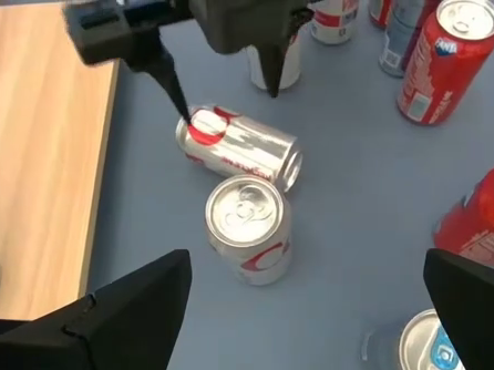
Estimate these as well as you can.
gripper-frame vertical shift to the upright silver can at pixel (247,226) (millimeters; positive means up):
-44
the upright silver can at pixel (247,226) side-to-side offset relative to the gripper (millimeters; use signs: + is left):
29
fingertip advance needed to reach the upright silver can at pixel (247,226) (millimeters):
129
